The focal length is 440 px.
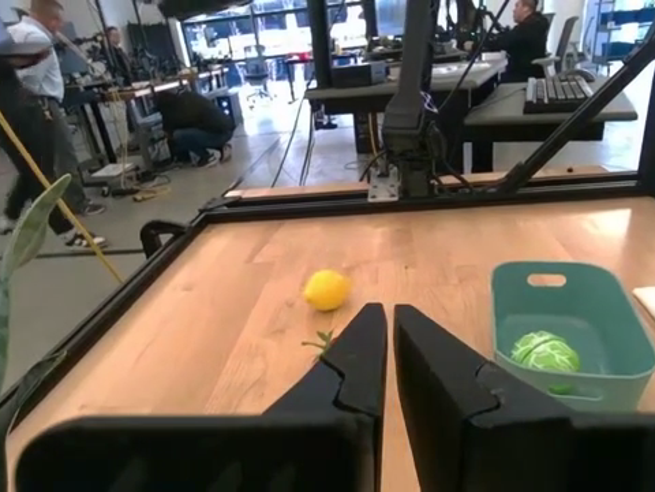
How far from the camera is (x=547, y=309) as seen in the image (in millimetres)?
409

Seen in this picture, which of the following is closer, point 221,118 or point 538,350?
point 538,350

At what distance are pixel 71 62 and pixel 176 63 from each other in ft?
3.390

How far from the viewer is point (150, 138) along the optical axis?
4.028m

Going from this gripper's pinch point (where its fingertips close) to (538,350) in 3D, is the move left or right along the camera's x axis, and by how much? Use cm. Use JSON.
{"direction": "right", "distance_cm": 14.0}

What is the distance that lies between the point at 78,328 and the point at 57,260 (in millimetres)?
2735

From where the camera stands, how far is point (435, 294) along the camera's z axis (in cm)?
48.2

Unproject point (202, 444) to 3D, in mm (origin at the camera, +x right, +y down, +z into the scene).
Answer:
(-10, 16, 36)

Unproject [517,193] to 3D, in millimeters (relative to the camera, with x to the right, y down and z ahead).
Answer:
(300, -83, 679)

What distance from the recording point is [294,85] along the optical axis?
4.677 m

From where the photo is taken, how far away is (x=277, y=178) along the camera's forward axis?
343.5 centimetres

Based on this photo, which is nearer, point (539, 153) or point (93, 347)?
point (93, 347)

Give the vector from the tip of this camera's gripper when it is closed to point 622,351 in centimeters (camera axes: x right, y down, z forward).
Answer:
(21.2, 6.1, 21.7)

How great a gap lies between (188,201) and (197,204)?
0.103 m

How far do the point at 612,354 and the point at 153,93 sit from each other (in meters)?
4.260

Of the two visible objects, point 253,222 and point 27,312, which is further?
point 27,312

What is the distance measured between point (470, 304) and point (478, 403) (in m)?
0.420

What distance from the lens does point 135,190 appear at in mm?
3705

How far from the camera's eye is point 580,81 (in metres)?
1.125

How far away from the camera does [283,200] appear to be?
0.789 metres

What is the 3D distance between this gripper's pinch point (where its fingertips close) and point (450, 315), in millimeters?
357

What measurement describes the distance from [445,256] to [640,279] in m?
0.214

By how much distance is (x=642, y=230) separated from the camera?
55.1 cm

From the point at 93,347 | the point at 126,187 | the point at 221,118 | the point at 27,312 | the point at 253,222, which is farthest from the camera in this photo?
the point at 221,118

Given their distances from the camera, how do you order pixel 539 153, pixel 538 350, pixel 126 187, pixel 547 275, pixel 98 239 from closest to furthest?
pixel 538 350
pixel 547 275
pixel 539 153
pixel 98 239
pixel 126 187

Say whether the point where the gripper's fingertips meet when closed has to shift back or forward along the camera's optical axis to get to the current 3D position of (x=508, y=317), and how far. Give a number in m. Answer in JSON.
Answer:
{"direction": "forward", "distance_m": 0.307}

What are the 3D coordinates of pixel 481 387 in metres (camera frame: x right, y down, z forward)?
(0.023, 0.021, 0.064)
